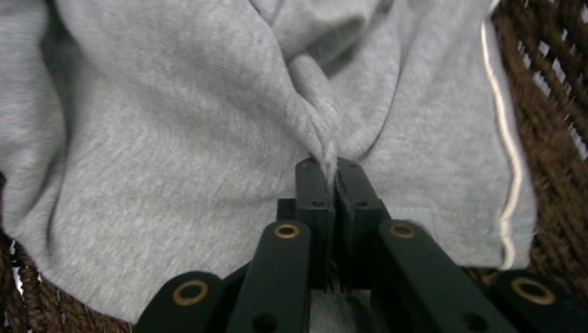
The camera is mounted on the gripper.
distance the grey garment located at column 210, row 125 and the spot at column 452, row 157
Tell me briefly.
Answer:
approx 0.087 m
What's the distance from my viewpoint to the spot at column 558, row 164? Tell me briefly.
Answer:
About 0.133 m from the camera.
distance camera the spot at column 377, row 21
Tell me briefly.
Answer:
About 0.106 m.
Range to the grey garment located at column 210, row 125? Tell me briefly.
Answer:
Estimated at 0.101 m.
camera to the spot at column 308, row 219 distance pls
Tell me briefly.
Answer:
Roughly 0.076 m.
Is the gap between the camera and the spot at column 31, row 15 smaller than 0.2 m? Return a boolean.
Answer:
True
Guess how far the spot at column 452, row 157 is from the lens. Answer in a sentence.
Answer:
The depth is 0.110 m.
